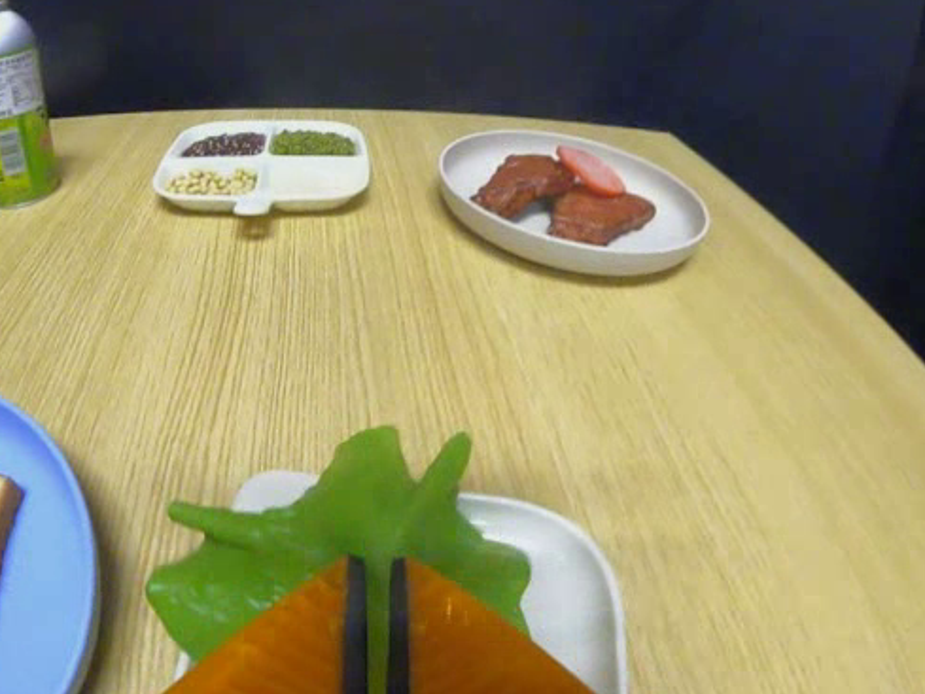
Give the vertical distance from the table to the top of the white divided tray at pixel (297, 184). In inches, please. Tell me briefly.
Its top is 0.8 inches up.
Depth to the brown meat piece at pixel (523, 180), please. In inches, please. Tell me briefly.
Close to 17.1 inches.
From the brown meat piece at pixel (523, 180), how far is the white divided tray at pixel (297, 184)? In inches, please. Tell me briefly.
Best guess: 6.5 inches.
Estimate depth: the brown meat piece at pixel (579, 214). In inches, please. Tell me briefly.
16.5 inches.
